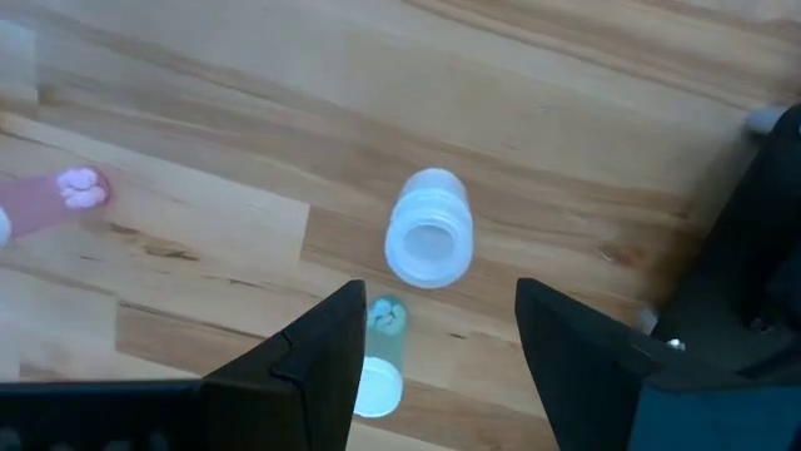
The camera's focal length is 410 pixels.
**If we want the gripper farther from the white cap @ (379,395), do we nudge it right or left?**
right

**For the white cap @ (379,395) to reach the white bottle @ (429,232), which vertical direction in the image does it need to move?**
up

